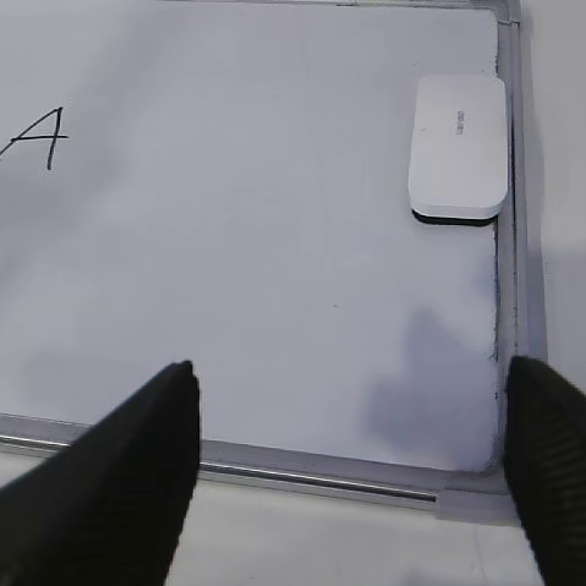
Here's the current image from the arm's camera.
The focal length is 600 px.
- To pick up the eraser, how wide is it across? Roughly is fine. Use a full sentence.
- Side to side, the width of the eraser is about 0.06 metres.
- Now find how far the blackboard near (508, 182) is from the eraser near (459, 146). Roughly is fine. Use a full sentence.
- The Euclidean distance from the eraser to the blackboard measures 0.04 metres.
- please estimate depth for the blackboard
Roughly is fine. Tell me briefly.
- The blackboard lies at roughly 0.41 metres from the camera.
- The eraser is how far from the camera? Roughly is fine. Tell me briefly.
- The depth of the eraser is 0.40 metres.
